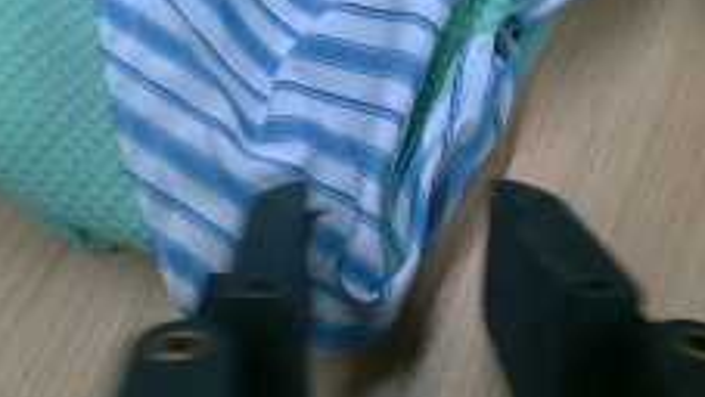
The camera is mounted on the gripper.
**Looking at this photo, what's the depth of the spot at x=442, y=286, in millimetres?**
127 millimetres

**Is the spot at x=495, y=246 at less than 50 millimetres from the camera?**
nope

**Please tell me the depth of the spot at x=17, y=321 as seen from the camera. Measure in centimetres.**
12.9 centimetres

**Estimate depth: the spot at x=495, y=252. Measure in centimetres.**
9.5 centimetres

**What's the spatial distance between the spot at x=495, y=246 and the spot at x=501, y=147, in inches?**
1.9 inches

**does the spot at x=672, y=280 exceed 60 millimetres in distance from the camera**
yep

